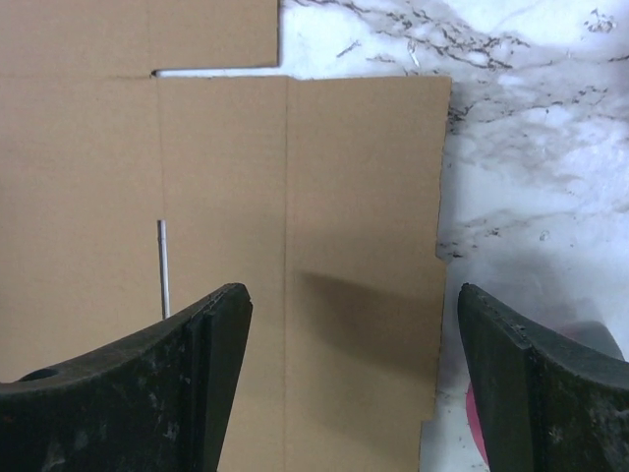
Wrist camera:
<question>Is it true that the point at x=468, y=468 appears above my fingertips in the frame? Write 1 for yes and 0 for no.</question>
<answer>0.</answer>
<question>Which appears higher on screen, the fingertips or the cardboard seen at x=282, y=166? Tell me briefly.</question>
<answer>In the image, the cardboard seen at x=282, y=166 appears higher than the fingertips.</answer>
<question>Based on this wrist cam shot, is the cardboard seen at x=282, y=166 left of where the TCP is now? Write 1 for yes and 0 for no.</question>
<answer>1</answer>
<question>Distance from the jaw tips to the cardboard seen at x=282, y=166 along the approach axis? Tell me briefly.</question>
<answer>To be level with the cardboard seen at x=282, y=166, the gripper must still advance 1.9 in.</answer>
